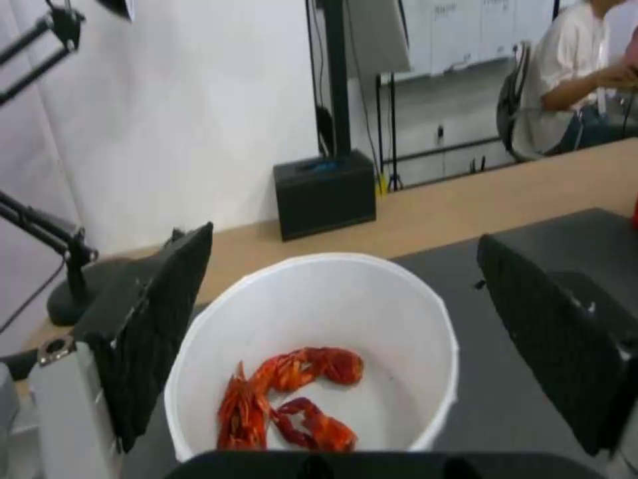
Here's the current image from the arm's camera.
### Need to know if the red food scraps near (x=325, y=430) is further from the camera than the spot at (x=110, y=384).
yes

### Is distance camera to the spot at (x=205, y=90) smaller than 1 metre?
yes

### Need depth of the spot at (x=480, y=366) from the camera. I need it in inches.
The spot at (x=480, y=366) sits about 14.1 inches away.

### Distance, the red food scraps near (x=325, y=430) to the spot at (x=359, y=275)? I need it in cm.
Straight line: 12.7 centimetres.

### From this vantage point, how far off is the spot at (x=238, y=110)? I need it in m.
Roughly 0.693 metres from the viewpoint.

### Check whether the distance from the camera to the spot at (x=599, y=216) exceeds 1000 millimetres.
no

